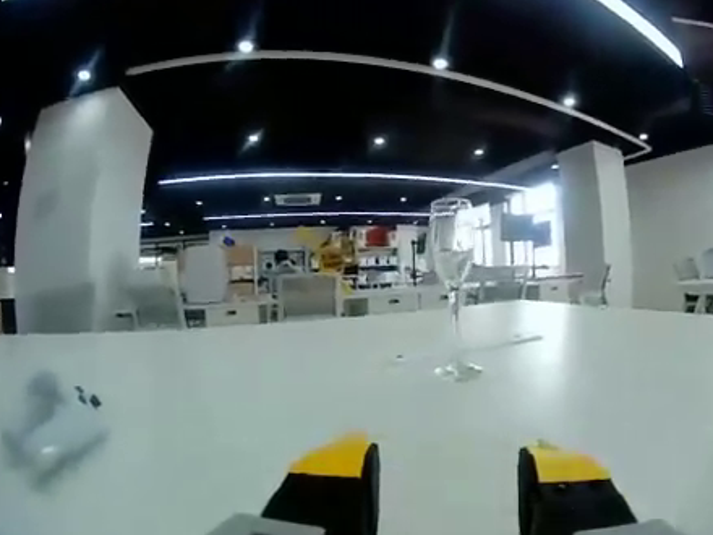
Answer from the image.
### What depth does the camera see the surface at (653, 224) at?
3.74 meters

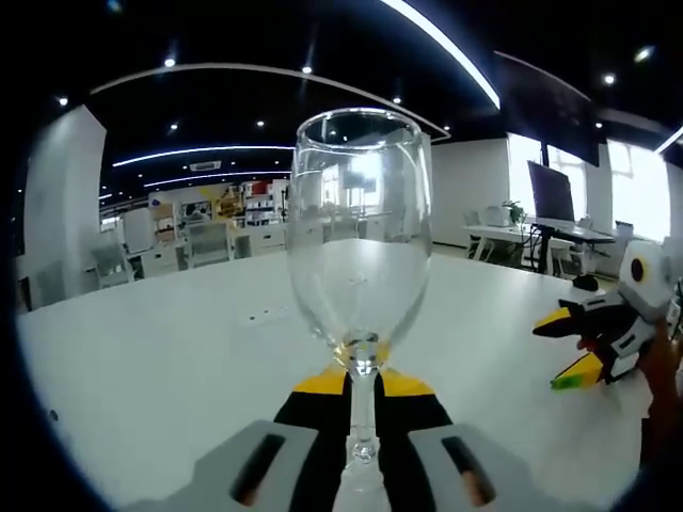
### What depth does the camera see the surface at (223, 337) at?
0.31 meters

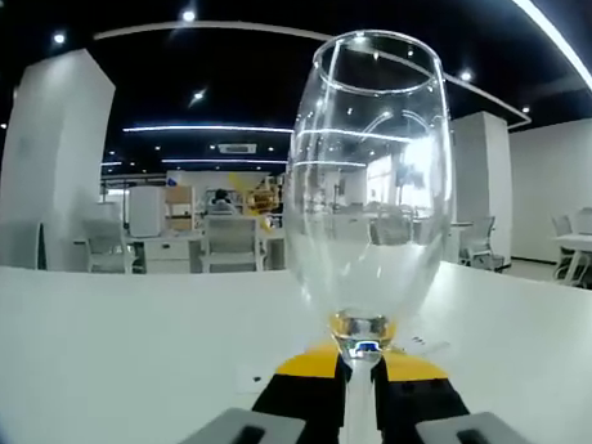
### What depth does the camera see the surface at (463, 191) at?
3.94 meters

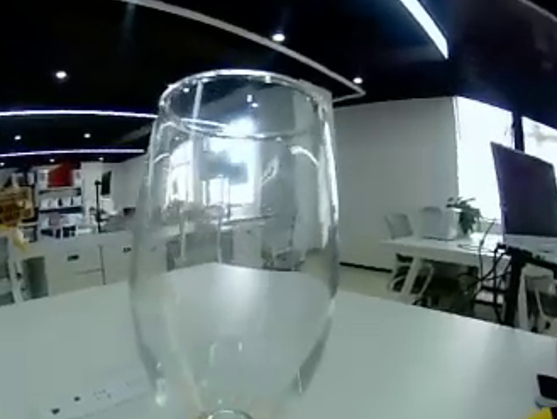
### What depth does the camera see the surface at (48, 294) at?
1.82 meters

